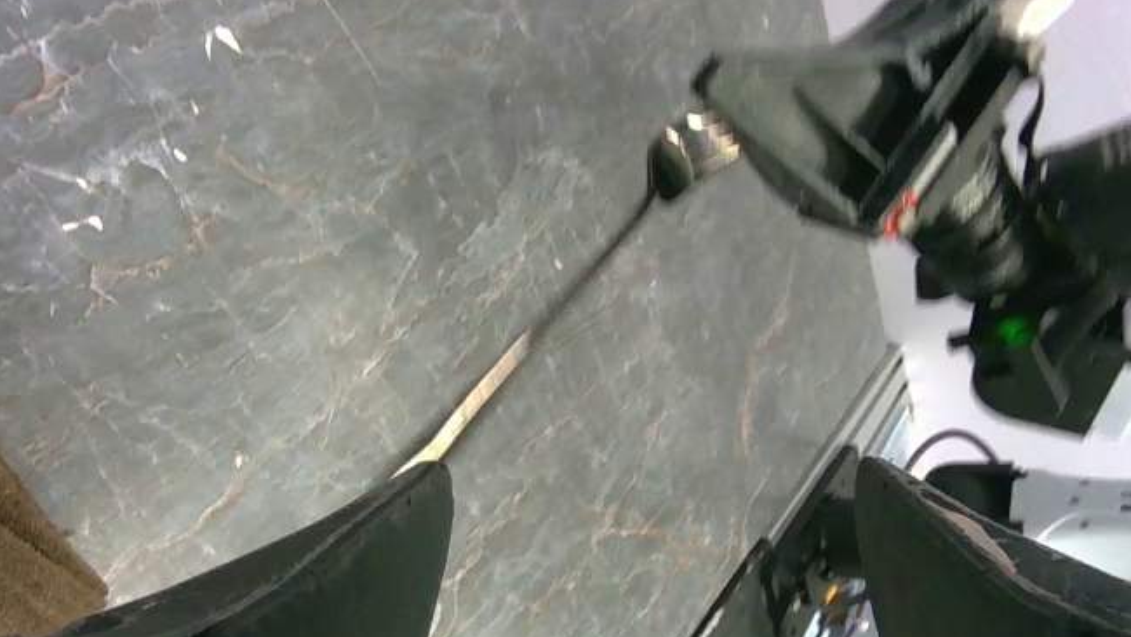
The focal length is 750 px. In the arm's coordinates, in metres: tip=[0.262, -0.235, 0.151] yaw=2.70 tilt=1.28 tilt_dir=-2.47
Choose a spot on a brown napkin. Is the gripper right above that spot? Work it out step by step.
Brown napkin: at (4, 582)
Where the gripper would land: (266, 488)
Gap right in the image ≈ -0.068 m
Gap up in the image ≈ -0.021 m
Image right, in the arm's axes = (cos(yaw), sin(yaw)) = (cos(2.70), sin(2.70)) = (-0.904, 0.427)
Image up, in the arm's axes = (-sin(yaw), cos(yaw)) = (-0.427, -0.904)
Move = gap right × image right + gap up × image up = -0.068 × (-0.904, 0.427) + (-0.021) × (-0.427, -0.904) = (0.070, -0.010) m
Target = tip + move = (0.262, -0.235) + (0.070, -0.010) = (0.332, -0.245) m
Length of the move = √(0.070² + (-0.010)²) = 0.071 m
Lined up (within 0.02 m)? 0.071 ≥ 0.02, so no
